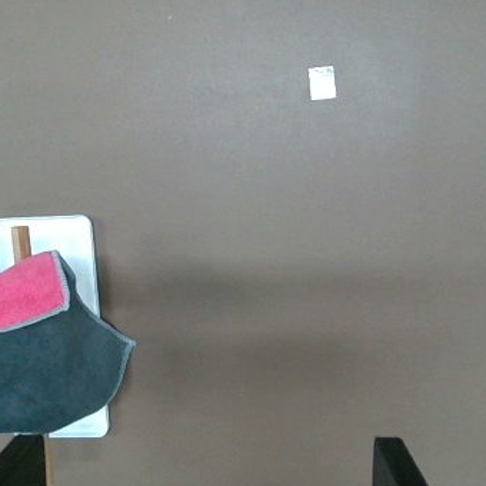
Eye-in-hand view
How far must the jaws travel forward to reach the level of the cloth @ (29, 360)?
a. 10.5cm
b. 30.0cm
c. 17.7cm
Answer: b. 30.0cm
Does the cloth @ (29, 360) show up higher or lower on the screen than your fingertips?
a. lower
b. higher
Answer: b. higher
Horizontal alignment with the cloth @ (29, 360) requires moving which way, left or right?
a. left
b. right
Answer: a. left
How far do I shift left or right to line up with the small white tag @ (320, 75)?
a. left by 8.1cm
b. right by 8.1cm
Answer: b. right by 8.1cm
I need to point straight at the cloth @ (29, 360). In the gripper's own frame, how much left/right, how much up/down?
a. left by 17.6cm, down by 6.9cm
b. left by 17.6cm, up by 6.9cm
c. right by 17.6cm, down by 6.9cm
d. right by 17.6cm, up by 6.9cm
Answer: a. left by 17.6cm, down by 6.9cm
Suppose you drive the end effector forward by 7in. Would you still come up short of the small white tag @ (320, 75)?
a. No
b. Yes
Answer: b. Yes
